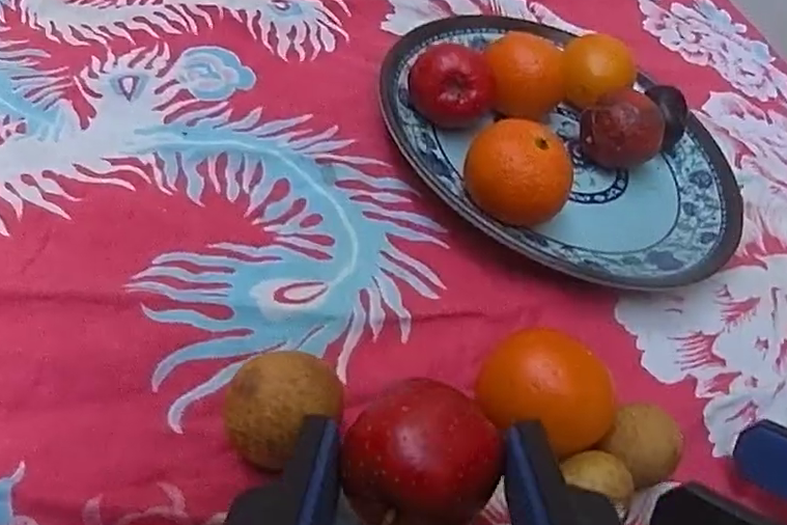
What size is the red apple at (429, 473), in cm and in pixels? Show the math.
Physical span ~ 3.0 cm
Opposite edges: (364, 408), (473, 517)
Span in pixels = sqrt((473 - 364)**2 + (517 - 408)**2) = 154 px
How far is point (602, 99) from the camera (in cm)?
22.5
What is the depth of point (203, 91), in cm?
20.8
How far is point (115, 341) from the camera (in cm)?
14.5
